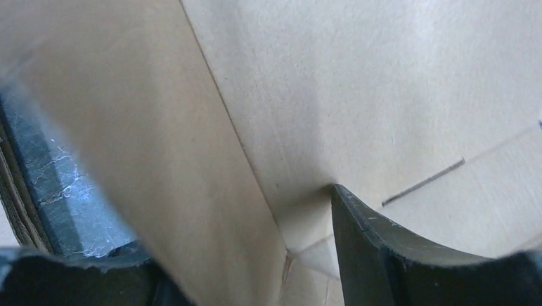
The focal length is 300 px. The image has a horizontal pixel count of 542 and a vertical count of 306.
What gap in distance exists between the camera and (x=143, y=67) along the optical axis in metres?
0.194

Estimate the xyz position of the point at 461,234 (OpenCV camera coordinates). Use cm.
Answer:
(11.7, 5.0, 18.0)

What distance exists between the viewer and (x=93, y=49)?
0.196m

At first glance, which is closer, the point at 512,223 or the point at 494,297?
the point at 494,297

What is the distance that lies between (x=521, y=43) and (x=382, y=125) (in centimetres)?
10.9

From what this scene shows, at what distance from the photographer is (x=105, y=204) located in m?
0.185

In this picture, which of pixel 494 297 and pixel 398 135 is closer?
pixel 494 297

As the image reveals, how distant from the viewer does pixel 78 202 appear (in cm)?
18.6

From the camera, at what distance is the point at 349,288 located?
10.7cm

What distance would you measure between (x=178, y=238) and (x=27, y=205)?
0.139 meters

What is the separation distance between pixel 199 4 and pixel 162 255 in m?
0.150

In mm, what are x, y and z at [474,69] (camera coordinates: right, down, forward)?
(131, -54, 188)

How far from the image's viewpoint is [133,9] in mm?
192

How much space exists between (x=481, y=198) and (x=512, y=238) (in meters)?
0.031

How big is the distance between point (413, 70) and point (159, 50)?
0.520ft

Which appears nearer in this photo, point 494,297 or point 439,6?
point 494,297

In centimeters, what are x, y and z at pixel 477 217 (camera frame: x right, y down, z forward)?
(12.8, 4.0, 18.1)

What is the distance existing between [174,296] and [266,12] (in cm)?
15.6

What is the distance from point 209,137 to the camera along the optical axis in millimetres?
190

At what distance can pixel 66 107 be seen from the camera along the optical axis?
0.632ft

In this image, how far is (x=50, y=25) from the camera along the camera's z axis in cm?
19.7
